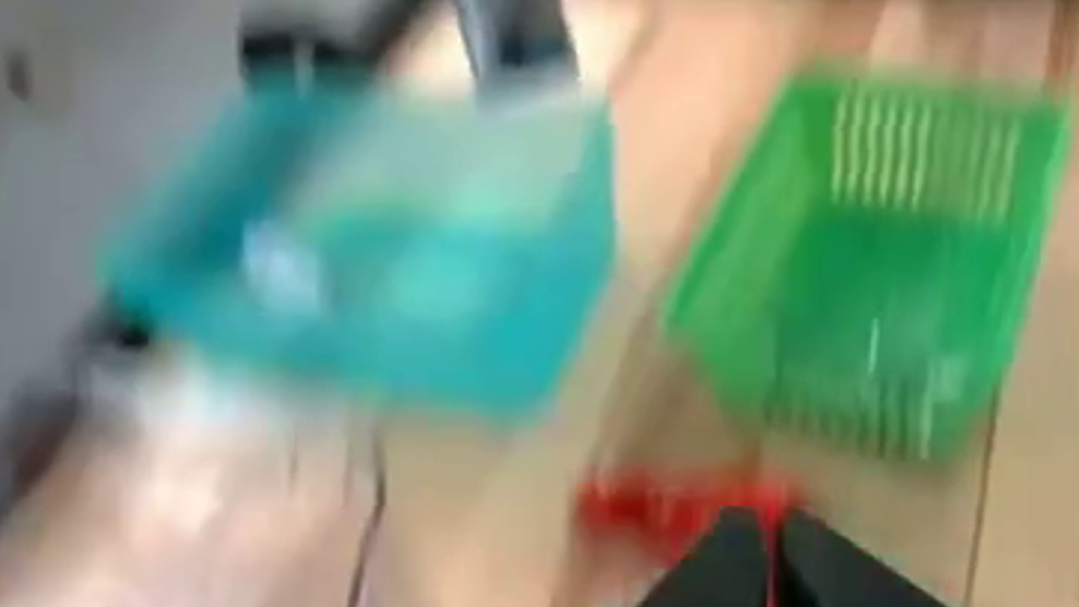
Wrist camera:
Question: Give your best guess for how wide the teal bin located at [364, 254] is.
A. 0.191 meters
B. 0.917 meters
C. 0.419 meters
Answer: A

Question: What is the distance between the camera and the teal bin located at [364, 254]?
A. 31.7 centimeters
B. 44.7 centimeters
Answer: B

